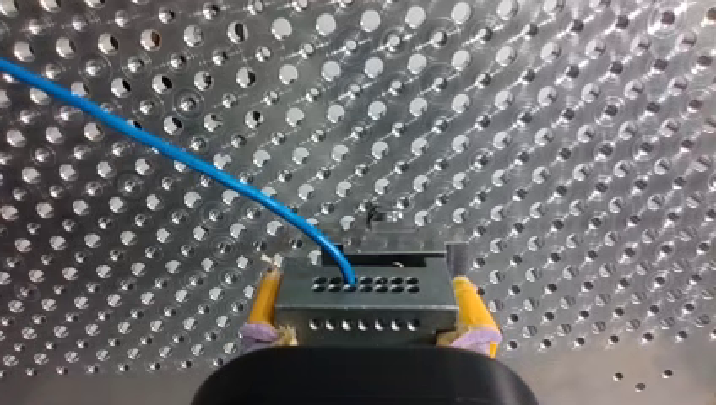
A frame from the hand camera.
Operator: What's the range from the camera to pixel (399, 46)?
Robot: Its depth is about 23.2 centimeters.
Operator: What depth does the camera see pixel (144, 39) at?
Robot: 23.3 centimeters, roughly.
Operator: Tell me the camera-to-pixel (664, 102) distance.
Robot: 24.1 centimeters from the camera.
